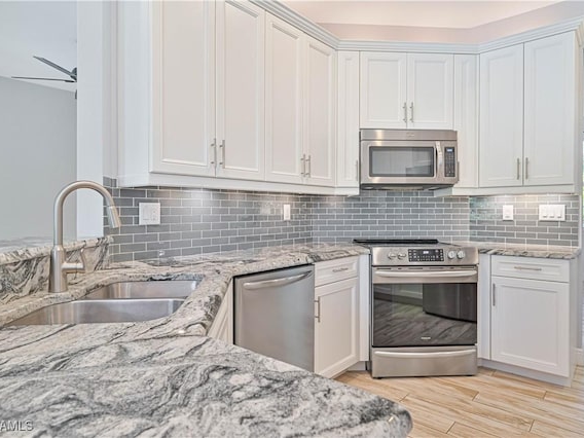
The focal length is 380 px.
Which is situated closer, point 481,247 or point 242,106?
point 242,106

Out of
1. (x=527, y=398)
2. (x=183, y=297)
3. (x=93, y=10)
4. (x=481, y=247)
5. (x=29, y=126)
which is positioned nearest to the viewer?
(x=183, y=297)

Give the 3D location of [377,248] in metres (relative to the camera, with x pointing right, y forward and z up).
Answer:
(0.60, 2.62, -0.20)

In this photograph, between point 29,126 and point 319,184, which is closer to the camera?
point 319,184

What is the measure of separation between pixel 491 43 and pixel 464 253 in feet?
5.38

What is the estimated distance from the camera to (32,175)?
165 inches

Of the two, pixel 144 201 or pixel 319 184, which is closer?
pixel 144 201

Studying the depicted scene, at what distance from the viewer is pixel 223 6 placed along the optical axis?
6.76ft

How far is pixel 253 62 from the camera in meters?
2.26

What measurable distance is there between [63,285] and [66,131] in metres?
3.89

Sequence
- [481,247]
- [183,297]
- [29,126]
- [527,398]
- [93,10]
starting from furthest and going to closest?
[29,126]
[481,247]
[527,398]
[93,10]
[183,297]

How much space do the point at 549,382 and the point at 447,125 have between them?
195 cm

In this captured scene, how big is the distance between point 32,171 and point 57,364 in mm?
4377

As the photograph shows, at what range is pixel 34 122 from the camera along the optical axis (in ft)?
13.8

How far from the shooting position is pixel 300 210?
10.3ft

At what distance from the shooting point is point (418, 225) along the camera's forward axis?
3.28 metres

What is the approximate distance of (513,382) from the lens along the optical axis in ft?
8.37

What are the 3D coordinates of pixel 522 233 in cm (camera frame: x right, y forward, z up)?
(186, 302, -12)

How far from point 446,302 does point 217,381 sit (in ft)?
7.83

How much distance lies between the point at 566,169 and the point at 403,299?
1450 mm

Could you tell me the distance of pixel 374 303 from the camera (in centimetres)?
263

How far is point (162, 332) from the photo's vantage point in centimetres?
84

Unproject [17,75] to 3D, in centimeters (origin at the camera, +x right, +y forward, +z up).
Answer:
(-300, 411, 157)
